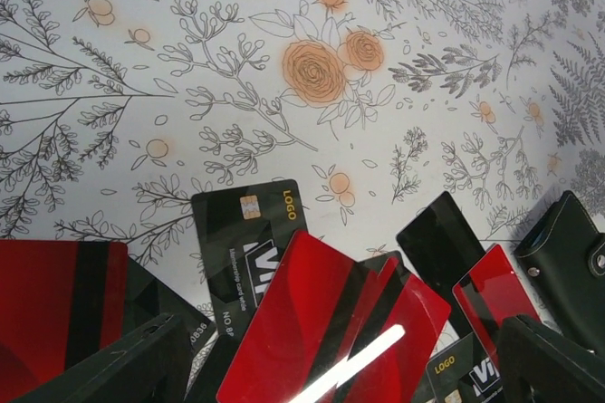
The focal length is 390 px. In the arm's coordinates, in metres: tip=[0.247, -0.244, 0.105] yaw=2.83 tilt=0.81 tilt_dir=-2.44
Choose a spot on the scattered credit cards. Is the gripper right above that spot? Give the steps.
Scattered credit cards: at (315, 331)
Going straight down, the gripper lands at: (243, 311)
Gap right in the picture ≈ 0.037 m
Gap up in the picture ≈ -0.010 m
Picture right, in the arm's axes = (cos(yaw), sin(yaw)) = (cos(2.83), sin(2.83)) = (-0.952, 0.307)
Picture up, in the arm's axes = (-sin(yaw), cos(yaw)) = (-0.307, -0.952)
Move = gap right × picture right + gap up × picture up = 0.037 × (-0.952, 0.307) + (-0.010) × (-0.307, -0.952) = (-0.032, 0.021) m
Goal = tip + move = (0.247, -0.244) + (-0.032, 0.021) = (0.215, -0.223) m
Distance to move = √((-0.032)² + 0.021²) = 0.038 m
Lined up (within 0.02 m)? 0.038 ≥ 0.02, so no
